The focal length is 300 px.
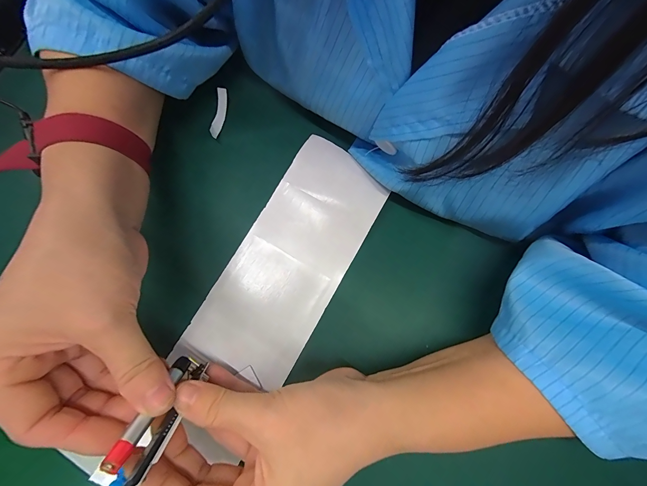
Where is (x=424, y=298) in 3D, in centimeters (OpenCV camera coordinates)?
(7.7, 4.3, 22.9)

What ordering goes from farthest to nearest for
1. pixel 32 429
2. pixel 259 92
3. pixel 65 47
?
pixel 259 92
pixel 65 47
pixel 32 429

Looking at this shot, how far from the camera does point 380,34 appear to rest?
0.167 meters

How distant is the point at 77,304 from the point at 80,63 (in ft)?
0.458

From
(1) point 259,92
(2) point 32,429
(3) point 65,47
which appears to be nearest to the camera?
(2) point 32,429

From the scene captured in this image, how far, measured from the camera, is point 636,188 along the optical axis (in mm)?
139

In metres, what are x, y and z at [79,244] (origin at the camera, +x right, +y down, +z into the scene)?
(-0.111, 0.001, 0.136)

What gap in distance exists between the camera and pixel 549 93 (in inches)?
5.32

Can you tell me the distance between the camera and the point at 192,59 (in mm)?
215

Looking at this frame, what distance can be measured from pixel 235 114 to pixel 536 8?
0.209 meters

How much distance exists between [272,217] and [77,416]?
15.9 cm

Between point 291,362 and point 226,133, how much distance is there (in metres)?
0.191

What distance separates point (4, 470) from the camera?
59.2 cm

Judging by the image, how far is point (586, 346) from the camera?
154mm

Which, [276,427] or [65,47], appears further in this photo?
[65,47]

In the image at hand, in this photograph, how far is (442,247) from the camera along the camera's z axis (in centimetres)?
23.7

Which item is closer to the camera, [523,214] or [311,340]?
[523,214]

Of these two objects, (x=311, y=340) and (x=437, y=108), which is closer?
(x=437, y=108)

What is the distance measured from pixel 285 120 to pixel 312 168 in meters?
0.049

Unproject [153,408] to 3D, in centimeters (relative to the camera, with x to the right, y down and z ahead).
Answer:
(-8.0, 7.8, 14.1)

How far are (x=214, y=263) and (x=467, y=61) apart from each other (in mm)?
202

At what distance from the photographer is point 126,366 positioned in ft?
0.457

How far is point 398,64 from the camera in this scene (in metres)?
0.170
